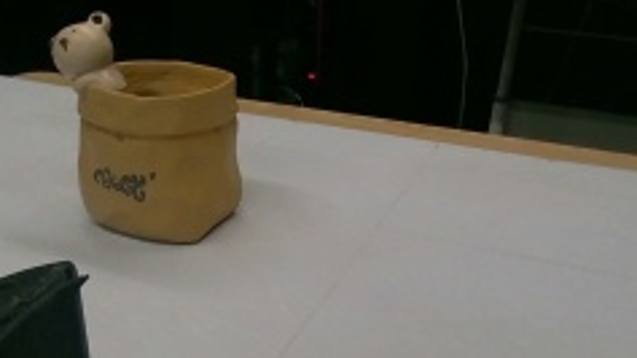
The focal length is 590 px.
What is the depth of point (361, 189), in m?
0.37
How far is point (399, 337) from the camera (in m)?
0.24
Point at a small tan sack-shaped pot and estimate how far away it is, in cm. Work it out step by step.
Pixel: (159, 179)
Edges: (81, 152), (235, 152)
Size in the image = 235 - 81 = 154 px
True size ≈ 7.6 cm
Depth = focal length × true size / size in the image = 590 × 7.6 / 154 = 29.1 cm
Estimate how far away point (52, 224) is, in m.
0.32
